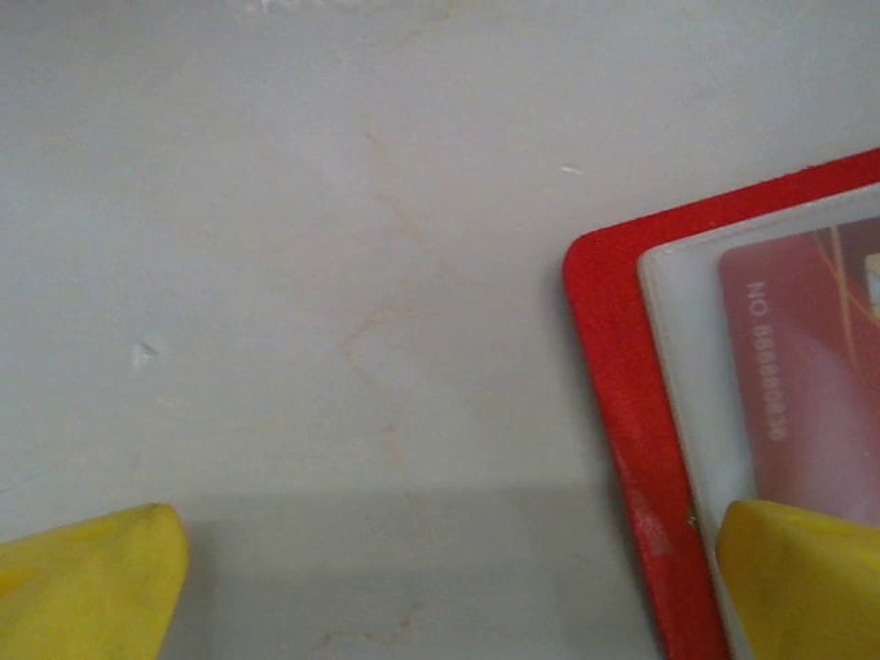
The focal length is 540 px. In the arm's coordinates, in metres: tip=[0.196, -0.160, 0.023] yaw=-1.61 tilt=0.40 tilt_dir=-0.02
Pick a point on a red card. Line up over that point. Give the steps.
Red card: pixel (813, 373)
Where the gripper would land: (450, 507)
Gap right in the image ≈ 0.065 m
Gap up in the image ≈ 0.026 m
Image right, in the arm's axes = (cos(yaw), sin(yaw)) = (cos(-1.61), sin(-1.61)) = (-0.039, -0.999)
Image up, in the arm's axes = (-sin(yaw), cos(yaw)) = (0.999, -0.039)
Move = gap right × image right + gap up × image up = 0.065 × (-0.039, -0.999) + 0.026 × (0.999, -0.039) = (0.023, -0.066) m
Target = tip + move = (0.196, -0.160) + (0.023, -0.066) = (0.219, -0.226) m
Distance to move = √(0.023² + (-0.066)²) = 0.070 m
Lined up before moving (within 0.02 m)? 0.070 ≥ 0.02, so no
